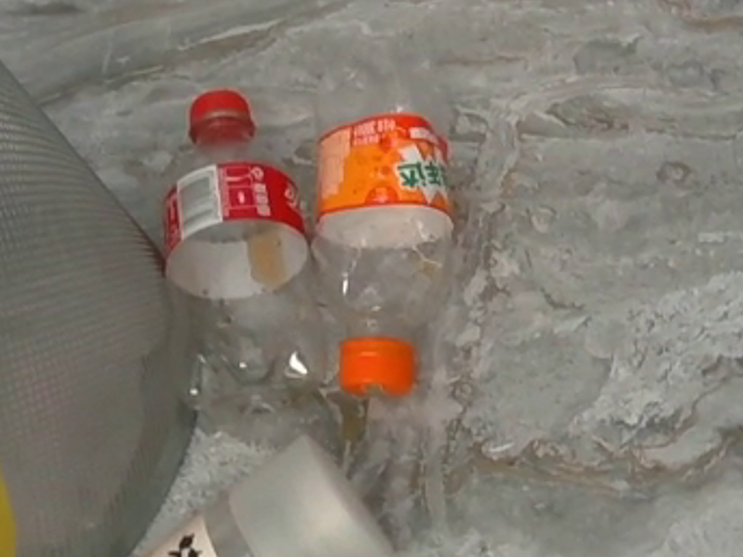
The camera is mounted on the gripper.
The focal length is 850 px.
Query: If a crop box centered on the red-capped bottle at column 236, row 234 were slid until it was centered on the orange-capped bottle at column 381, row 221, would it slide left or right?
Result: right
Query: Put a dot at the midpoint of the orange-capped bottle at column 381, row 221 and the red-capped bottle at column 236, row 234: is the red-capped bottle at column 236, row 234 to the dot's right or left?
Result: left
